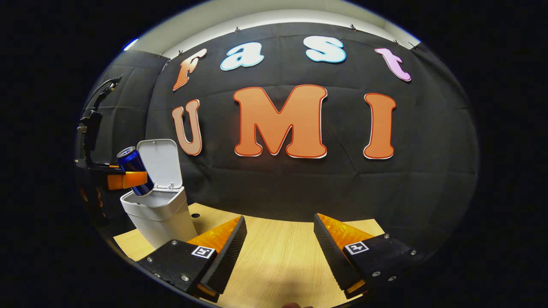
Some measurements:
Which sits closer to the camera, the spot at column 378, row 217 or the spot at column 167, row 199, in this frame?

the spot at column 167, row 199

Depth to the spot at column 271, row 258, please. Report lengths in cm.

approximately 35.8 cm

Determine whether the spot at column 335, row 151 is located at a distance greater than 30 cm from the camera. Write 1 for yes and 0 for no.

1

Find the distance between the spot at column 368, row 135 and the camera. Report lengths in cm.

approximately 42.5 cm

What's the range from the camera to the spot at column 340, row 104 (cm)?

approximately 42.6 cm

